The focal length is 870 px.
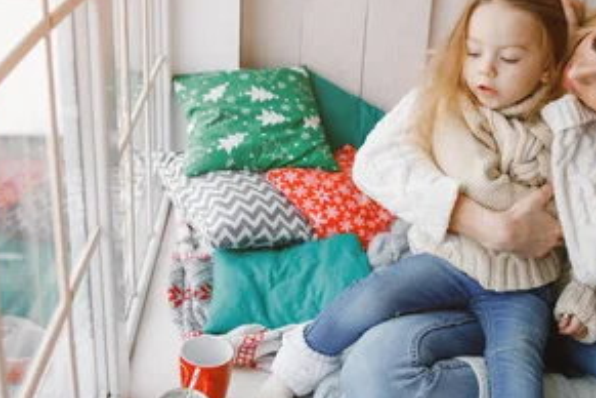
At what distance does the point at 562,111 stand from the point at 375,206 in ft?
2.41

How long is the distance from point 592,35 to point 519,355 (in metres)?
0.48

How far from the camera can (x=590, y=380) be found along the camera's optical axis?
57.1 inches

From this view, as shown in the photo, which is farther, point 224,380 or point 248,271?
point 248,271

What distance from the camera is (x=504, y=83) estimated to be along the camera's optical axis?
127 cm

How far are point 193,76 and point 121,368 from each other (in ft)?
2.97

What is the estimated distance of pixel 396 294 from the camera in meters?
1.42

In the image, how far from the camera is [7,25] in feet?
2.95

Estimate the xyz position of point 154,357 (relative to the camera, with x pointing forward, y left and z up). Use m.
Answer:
(1.61, 0.27, -0.29)

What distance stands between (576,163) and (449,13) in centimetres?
97

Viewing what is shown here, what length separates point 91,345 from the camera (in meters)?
1.38

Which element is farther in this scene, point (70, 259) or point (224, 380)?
point (224, 380)

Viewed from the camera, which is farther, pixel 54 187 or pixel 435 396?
pixel 435 396

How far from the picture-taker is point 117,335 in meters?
1.40

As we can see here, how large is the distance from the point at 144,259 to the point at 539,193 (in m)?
0.90

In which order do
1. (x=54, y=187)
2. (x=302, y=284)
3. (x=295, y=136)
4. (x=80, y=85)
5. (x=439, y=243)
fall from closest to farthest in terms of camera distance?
(x=54, y=187) → (x=80, y=85) → (x=439, y=243) → (x=302, y=284) → (x=295, y=136)

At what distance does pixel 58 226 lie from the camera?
1033mm

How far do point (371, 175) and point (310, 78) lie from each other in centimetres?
82

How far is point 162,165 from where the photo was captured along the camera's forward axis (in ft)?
6.85

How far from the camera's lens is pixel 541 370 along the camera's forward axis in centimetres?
133

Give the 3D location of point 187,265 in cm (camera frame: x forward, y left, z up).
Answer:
(181, 23, -14)

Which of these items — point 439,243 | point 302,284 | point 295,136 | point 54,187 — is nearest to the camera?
point 54,187

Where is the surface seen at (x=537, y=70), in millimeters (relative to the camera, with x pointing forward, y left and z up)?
(1276, -353, 189)
